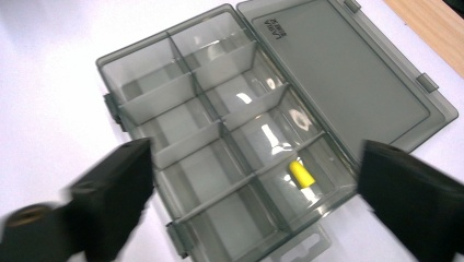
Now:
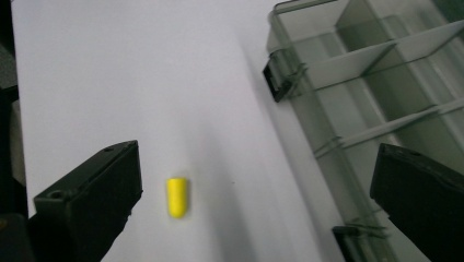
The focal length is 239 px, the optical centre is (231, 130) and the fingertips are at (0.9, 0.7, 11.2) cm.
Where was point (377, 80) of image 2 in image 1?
[202, 98]
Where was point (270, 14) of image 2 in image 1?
[97, 67]
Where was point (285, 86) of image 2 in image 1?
[119, 122]
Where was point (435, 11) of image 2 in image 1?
[242, 35]
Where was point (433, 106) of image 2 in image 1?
[221, 117]
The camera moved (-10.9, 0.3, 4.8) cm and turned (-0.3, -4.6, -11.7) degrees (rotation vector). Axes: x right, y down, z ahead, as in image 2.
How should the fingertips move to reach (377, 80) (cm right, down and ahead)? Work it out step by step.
Match in image 1: (202, 98)
Lens distortion: small
Without the rotation = (202, 98) rotated by (0.3, 4.6, 11.7) degrees = (228, 94)
Parallax in x = 228 - 377 = -149 px
Pixels from centre = 228 - 231 = -3 px
Depth = (focal length * move right - pixels from centre * move ahead) / parallax = (239 * (-10.9) - (-3) * 4.8) / (-149) = (-2605.1 - (-14.4)) / (-149) = -2590.7 / (-149) = 17.4 cm
Right of the camera = (x - centre x) * depth / focal length = (377 - 231) * 17.4 / 239 = 10.6 cm
Down from the camera = (y - centre y) * depth / focal length = (80 - 130) * 17.4 / 239 = -3.6 cm
From the fingertips = (right, down, depth) - fingertips = (10.6, -3.6, 17.4) - (0.9, 0.7, 11.2) = (9.7, -4.3, 6.2) cm
Would closing now pinch that exact spot? no
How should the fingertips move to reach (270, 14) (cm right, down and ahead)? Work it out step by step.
Match in image 1: (97, 67)
Lens distortion: small
Without the rotation = (97, 67) rotated by (0.3, 4.6, 11.7) degrees = (136, 45)
Parallax in x = 136 - 270 = -134 px
Pixels from centre = 136 - 231 = -95 px
Depth = (focal length * move right - pixels from centre * move ahead) / parallax = (239 * (-10.9) - (-95) * 4.8) / (-134) = (-2605.1 - (-456)) / (-134) = -2149.1 / (-134) = 16.0 cm
Right of the camera = (x - centre x) * depth / focal length = (270 - 231) * 16.0 / 239 = 2.6 cm
Down from the camera = (y - centre y) * depth / focal length = (14 - 130) * 16.0 / 239 = -7.8 cm
From the fingertips = (right, down, depth) - fingertips = (2.6, -7.8, 16.0) - (0.9, 0.7, 11.2) = (1.7, -8.5, 4.8) cm
Would closing now pinch that exact spot? no
